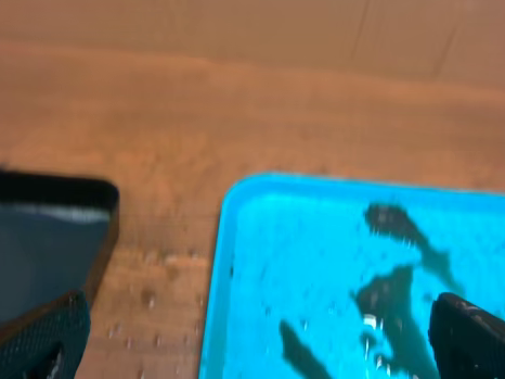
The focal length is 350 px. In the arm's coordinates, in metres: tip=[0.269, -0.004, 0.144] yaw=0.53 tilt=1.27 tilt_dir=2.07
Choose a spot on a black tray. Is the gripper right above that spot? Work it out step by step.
Black tray: at (22, 227)
Going straight down, the gripper lands: below the picture
Error right in the picture ≈ -0.175 m
Error up in the picture ≈ 0.134 m
Picture right, in the arm's axes = (cos(yaw), sin(yaw)) = (cos(0.53), sin(0.53)) = (0.863, 0.506)
Picture up, in the arm's axes = (-sin(yaw), cos(yaw)) = (-0.506, 0.863)
Move = error right × picture right + error up × picture up = -0.175 × (0.863, 0.506) + 0.134 × (-0.506, 0.863) = (-0.219, 0.027) m
Target = tip + move = (0.269, -0.004) + (-0.219, 0.027) = (0.050, 0.023) m
Distance to move = √((-0.219)² + 0.027²) = 0.221 m
Lined up (within 0.02 m)? 0.221 ≥ 0.02, so no
